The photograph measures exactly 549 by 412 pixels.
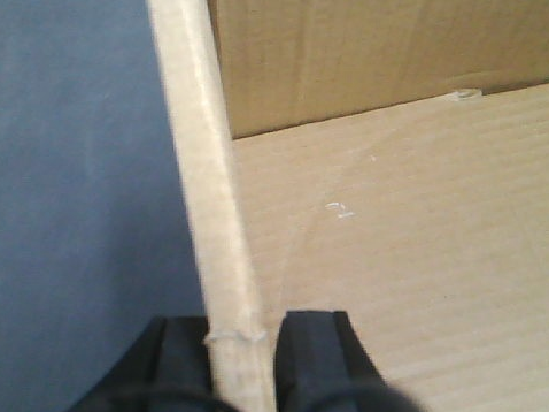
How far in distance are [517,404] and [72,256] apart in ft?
1.183

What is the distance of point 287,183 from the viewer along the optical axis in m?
0.321

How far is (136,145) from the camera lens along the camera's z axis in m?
0.559

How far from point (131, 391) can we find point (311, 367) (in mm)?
29

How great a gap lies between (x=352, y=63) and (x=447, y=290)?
12.6 centimetres

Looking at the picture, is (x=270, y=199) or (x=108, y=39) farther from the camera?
(x=108, y=39)

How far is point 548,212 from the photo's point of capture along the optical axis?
32.1cm

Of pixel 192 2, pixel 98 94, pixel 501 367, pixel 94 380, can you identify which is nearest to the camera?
pixel 192 2

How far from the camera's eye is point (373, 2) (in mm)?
261

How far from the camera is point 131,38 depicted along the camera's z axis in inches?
25.80

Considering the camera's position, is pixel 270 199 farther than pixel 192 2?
Yes

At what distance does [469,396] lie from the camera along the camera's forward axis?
276mm

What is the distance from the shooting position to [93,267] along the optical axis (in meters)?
0.482

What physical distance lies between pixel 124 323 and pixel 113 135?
8.15 inches

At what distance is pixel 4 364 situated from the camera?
0.433m

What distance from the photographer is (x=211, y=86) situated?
119 mm

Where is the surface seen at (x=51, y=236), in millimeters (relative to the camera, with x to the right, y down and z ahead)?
(-199, 27, 497)

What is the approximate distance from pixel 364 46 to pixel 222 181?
0.200 m

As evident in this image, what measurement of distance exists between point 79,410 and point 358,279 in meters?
0.232

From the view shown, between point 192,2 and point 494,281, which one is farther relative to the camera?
point 494,281

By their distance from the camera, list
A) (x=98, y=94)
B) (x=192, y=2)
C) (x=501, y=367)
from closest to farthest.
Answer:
(x=192, y=2) < (x=501, y=367) < (x=98, y=94)

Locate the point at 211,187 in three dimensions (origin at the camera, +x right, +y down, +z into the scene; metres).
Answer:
(-0.012, -0.004, 0.110)

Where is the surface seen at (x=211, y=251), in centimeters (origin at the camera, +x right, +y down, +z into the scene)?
(-1.2, 0.8, 10.4)
